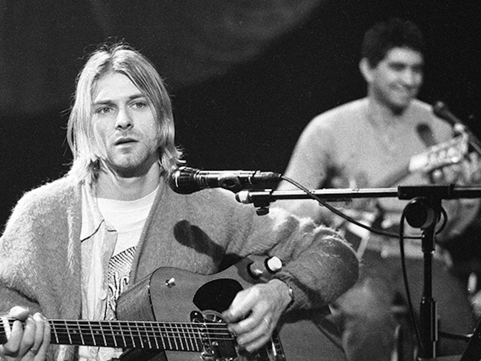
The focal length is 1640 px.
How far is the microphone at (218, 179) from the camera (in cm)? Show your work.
Edges: (169, 180), (281, 180)
True size across the line of sight ≈ 29.2 cm
Apparent size = 281 − 169 = 112 px
Depth = focal length × true size / apparent size = 1640 × 29.2 / 112 = 427.6 cm
